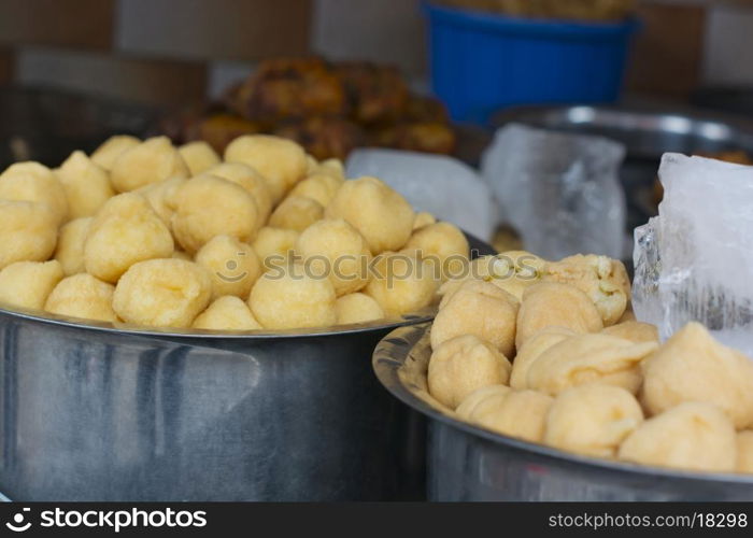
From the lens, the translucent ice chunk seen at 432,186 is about 127.8 centimetres away.
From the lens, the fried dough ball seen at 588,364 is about 78.0 centimetres away.
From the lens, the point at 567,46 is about 168.8 centimetres away.
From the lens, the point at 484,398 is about 78.7 centimetres away.
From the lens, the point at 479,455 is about 76.4 centimetres away.
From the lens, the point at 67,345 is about 86.2 centimetres away.
